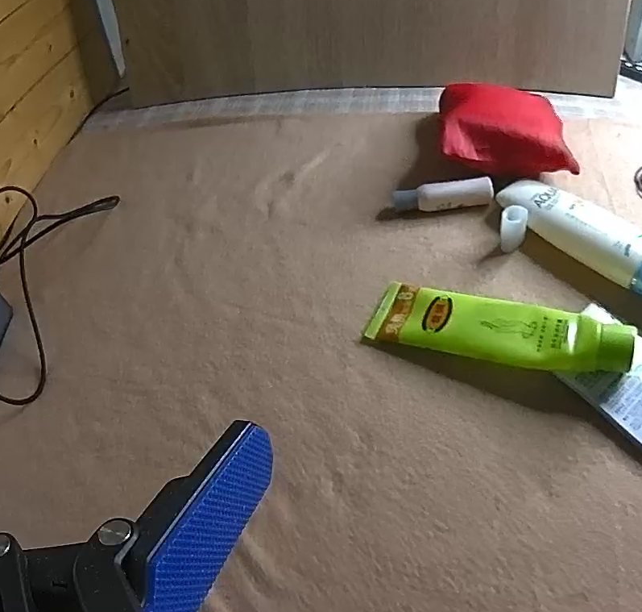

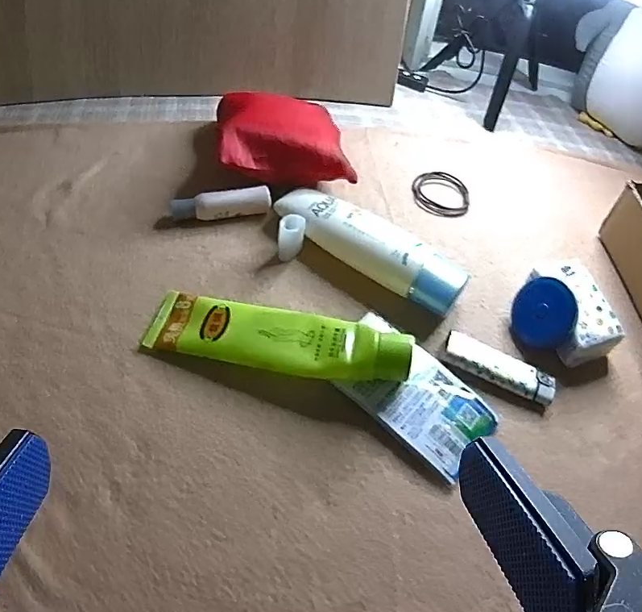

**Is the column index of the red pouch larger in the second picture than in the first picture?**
no

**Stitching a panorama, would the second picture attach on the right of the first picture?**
yes

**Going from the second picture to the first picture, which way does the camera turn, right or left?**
left

